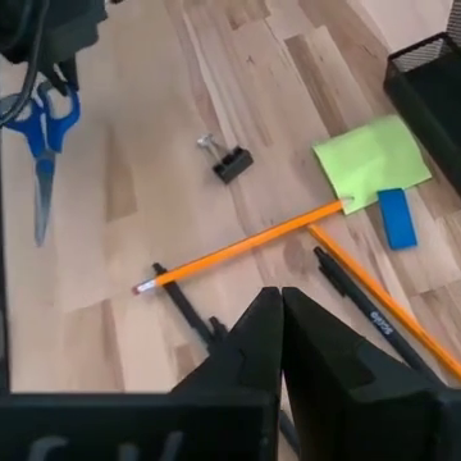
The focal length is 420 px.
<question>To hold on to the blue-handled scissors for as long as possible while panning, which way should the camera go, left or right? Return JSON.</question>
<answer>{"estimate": "left"}</answer>
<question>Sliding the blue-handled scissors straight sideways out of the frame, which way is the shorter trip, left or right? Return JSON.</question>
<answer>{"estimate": "left"}</answer>
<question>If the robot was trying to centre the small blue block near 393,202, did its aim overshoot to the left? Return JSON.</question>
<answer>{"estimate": "yes"}</answer>
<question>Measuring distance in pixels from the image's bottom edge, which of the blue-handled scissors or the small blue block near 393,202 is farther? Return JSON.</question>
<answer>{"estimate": "the blue-handled scissors"}</answer>
